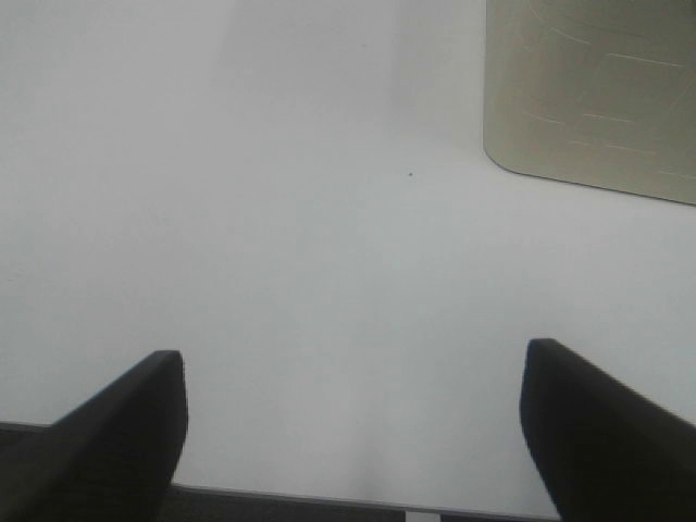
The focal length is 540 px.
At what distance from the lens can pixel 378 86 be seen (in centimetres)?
49.2

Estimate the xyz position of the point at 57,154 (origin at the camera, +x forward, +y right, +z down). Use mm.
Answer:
(414, -219, -66)

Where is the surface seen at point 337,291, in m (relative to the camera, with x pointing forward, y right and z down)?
(0.375, -0.007, 0.034)

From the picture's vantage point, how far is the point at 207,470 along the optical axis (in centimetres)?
30.7

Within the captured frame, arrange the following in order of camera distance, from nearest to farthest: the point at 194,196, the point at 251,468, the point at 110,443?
the point at 110,443 → the point at 251,468 → the point at 194,196

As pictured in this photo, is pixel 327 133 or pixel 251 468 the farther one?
pixel 327 133

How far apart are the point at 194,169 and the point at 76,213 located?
88 mm

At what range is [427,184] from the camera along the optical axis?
435 millimetres

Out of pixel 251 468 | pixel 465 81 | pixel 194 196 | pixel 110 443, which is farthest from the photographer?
pixel 465 81

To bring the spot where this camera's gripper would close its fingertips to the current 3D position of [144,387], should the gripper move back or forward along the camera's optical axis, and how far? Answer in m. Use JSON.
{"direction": "back", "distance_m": 0.022}

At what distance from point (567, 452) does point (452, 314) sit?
0.28m

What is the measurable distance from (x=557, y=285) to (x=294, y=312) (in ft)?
0.63

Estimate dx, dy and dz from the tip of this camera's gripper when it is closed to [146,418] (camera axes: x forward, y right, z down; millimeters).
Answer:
(-22, -37, 0)

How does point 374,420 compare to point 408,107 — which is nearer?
point 374,420

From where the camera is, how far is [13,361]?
0.33m

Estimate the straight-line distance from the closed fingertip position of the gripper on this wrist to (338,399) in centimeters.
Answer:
22.4

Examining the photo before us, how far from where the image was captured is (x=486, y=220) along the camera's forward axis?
422mm

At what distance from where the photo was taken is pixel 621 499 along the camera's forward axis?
85mm

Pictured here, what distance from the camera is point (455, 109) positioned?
48.6 centimetres

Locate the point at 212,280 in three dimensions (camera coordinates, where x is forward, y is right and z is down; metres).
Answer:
(0.370, -0.092, 0.026)

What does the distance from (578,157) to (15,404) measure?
1.358 feet

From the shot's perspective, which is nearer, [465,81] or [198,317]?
[198,317]

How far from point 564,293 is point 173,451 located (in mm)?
340

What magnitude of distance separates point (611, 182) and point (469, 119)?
5.02 inches

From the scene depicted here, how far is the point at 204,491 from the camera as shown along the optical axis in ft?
0.99

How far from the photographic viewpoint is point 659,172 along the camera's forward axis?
0.42 metres

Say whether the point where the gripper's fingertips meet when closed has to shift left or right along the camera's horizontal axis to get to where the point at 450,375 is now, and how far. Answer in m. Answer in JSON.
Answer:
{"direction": "right", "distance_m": 0.066}
